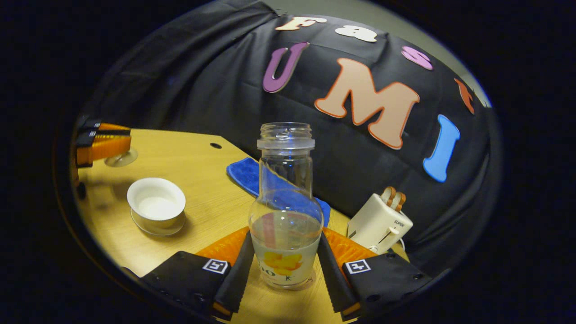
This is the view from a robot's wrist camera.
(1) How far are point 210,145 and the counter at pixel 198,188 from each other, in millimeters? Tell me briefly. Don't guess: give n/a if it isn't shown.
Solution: About 374 millimeters apart.
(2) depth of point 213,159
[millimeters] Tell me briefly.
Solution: Close to 469 millimeters.
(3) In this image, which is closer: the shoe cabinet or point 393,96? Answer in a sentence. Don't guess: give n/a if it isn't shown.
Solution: n/a
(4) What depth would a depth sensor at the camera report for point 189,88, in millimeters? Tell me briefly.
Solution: 481 millimeters or so.
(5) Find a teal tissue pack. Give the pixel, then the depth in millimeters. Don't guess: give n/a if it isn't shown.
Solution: n/a
